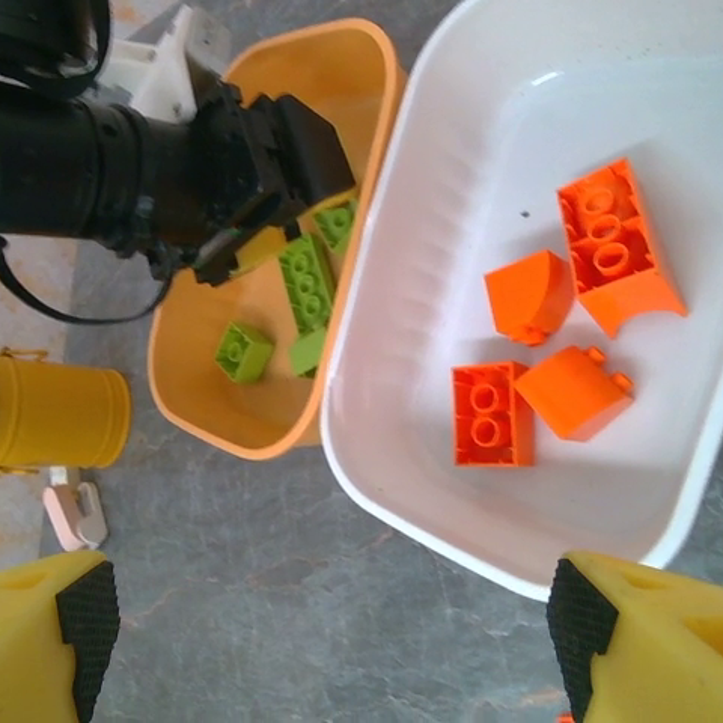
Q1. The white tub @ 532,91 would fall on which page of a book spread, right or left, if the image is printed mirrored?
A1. left

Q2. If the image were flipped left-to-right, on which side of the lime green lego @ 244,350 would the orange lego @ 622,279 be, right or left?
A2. left

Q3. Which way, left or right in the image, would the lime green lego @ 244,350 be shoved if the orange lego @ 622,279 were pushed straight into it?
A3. left

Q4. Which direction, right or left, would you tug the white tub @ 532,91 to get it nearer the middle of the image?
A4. left

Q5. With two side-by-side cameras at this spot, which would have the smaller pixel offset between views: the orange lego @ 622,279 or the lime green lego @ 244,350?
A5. the lime green lego

